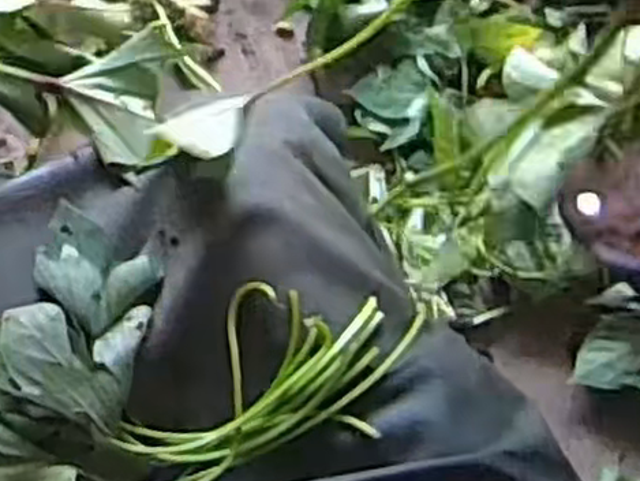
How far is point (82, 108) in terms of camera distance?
0.55 m

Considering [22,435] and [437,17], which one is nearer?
[22,435]

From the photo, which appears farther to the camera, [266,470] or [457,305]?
[457,305]

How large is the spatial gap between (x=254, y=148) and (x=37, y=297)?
14.9cm

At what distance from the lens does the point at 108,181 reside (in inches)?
21.46

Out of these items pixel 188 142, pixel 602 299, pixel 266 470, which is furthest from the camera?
pixel 602 299

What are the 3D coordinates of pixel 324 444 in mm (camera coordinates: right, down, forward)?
(2, 113, 531)

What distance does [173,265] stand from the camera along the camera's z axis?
53.6 cm

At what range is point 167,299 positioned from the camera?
52.8 centimetres

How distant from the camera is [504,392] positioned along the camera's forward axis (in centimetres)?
57.2

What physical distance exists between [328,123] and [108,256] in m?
0.42

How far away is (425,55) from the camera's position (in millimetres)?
1010

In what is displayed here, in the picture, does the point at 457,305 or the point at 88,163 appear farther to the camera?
the point at 457,305

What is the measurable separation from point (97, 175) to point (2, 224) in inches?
2.45

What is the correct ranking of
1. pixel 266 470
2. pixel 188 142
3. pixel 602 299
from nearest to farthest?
1. pixel 188 142
2. pixel 266 470
3. pixel 602 299

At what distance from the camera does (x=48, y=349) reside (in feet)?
1.59

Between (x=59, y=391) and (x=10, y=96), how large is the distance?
18.6 cm

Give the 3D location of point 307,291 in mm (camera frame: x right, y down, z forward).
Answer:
(-7, 29, 542)

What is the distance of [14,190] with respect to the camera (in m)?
0.54

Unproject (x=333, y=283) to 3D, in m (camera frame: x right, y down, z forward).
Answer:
(0.007, 0.024, 0.545)

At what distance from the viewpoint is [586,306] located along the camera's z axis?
0.98m

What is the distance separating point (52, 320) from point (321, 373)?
14.7 centimetres

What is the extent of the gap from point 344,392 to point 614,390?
20.83 inches
